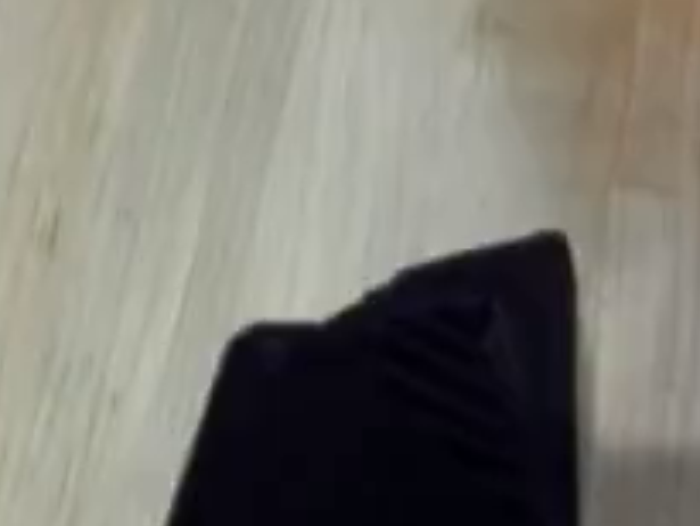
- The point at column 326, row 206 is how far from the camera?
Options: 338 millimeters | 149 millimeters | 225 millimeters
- 338 millimeters
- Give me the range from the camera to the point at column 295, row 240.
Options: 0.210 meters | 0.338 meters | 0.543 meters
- 0.338 meters
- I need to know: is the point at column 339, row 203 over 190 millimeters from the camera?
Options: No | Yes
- Yes
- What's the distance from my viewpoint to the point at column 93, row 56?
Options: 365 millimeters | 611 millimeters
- 365 millimeters
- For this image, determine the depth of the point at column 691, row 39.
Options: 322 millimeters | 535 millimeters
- 322 millimeters
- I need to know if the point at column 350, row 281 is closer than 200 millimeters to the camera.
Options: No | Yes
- No
